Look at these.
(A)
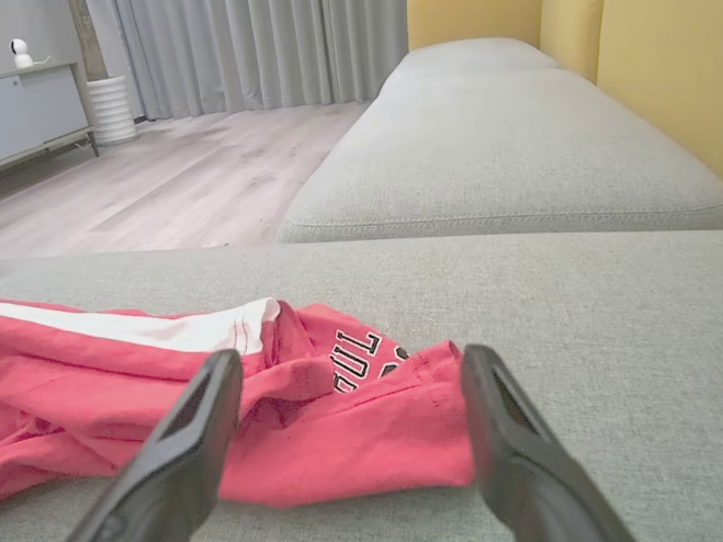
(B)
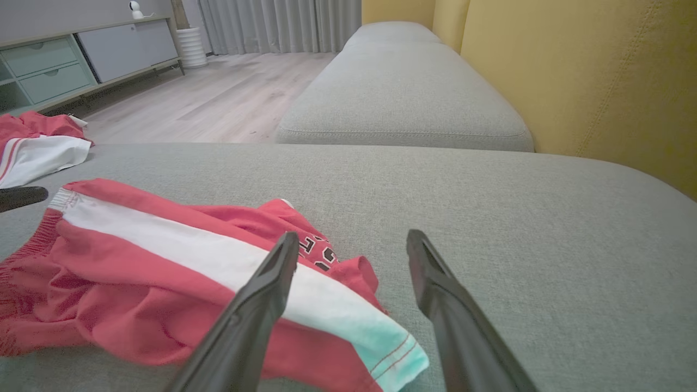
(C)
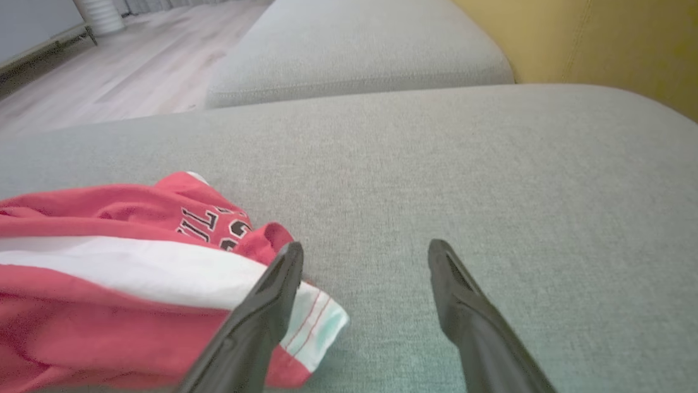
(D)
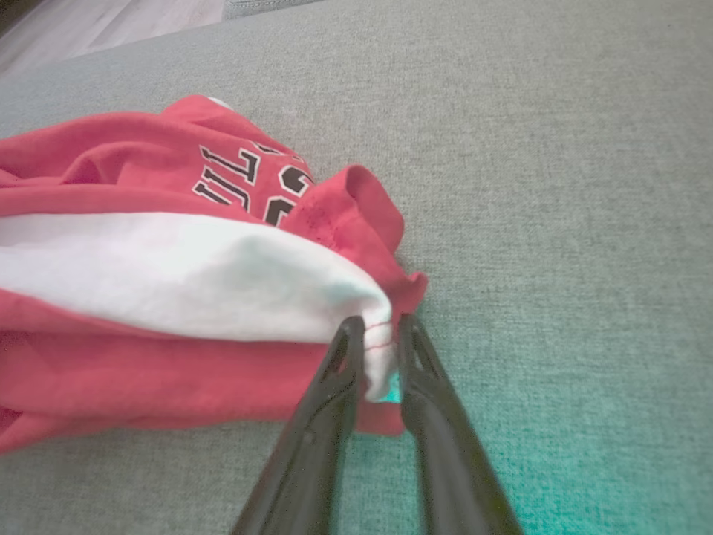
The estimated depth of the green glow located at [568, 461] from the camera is 9.0 centimeters.
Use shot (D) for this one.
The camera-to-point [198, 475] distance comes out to 10.9 centimeters.
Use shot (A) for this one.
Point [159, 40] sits 391.8 centimeters from the camera.
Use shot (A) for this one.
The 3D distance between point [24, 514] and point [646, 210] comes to 62.0 centimeters.
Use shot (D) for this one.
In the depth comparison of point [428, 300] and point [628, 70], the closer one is point [428, 300].
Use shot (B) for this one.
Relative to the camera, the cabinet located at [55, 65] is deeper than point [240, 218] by 133.6 centimeters.
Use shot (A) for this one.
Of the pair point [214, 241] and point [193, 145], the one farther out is point [193, 145].
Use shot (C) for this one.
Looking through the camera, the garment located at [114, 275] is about 13.0 centimeters away.
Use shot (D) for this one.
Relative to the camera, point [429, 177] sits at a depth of 14.8 centimeters.
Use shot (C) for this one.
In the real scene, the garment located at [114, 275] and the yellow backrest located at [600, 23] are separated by 58.8 centimeters, point to point.
